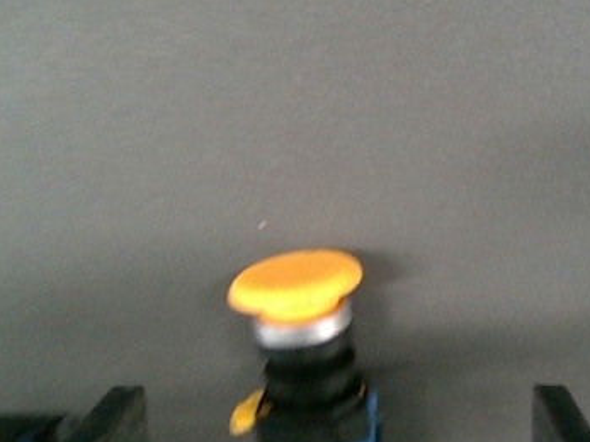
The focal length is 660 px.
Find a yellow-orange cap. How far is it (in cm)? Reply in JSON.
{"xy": [295, 286], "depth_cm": 18.6}
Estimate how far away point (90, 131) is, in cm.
21.0
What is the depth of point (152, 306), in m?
0.218
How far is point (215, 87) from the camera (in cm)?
20.6
